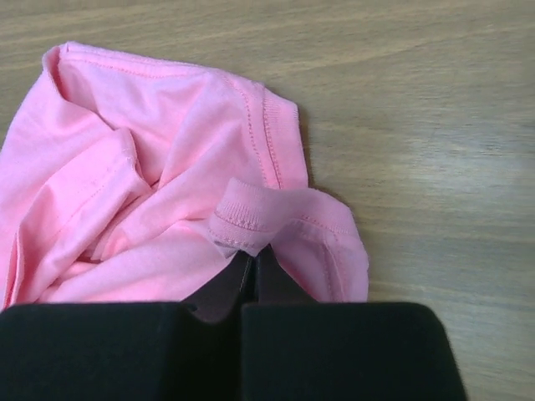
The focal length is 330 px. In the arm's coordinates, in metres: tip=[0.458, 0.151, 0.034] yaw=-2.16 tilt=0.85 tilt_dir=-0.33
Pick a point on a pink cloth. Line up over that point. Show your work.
Pink cloth: pixel (147, 169)
Spot straight below the gripper: (267, 239)
Error right in the image ~ -0.062 m
Error up in the image ~ 0.037 m
Image right, in the arm's axes = (cos(yaw), sin(yaw)) = (cos(-2.16), sin(-2.16)) = (-0.556, -0.831)
Image up, in the arm's axes = (-sin(yaw), cos(yaw)) = (0.831, -0.556)
Move = error right * image right + error up * image up = -0.062 * (-0.556, -0.831) + 0.037 * (0.831, -0.556) = (0.065, 0.031) m
Target = tip + move = (0.458, 0.151) + (0.065, 0.031) = (0.523, 0.182) m
Distance to move = sqrt(0.065**2 + 0.031**2) = 0.072 m
Lined up to begin with (within 0.02 m)? 0.072 >= 0.02, so no
